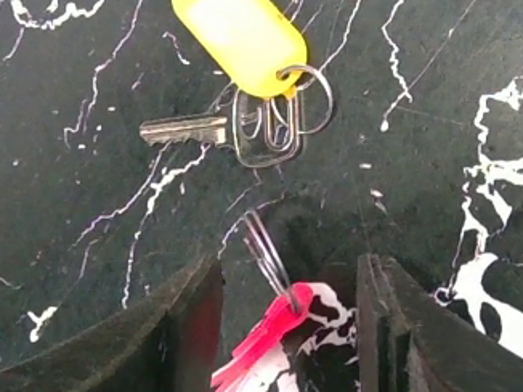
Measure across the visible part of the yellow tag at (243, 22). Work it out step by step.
Actual size ≈ 2.2 cm
Endpoints: (210, 54), (268, 0)
Size in the image = √((268 - 210)² + (54 - 0)²) = 79 px
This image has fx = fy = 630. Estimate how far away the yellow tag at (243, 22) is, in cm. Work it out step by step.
Depth = focal length · actual size / size in the image = 630 · 2.2 / 79 = 17.5 cm
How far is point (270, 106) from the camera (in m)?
0.175
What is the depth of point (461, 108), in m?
0.157
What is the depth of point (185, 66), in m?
0.188
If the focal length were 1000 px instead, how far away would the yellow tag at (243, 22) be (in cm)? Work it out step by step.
Depth = focal length · actual size / size in the image = 1000 · 2.2 / 79 = 27.8 cm
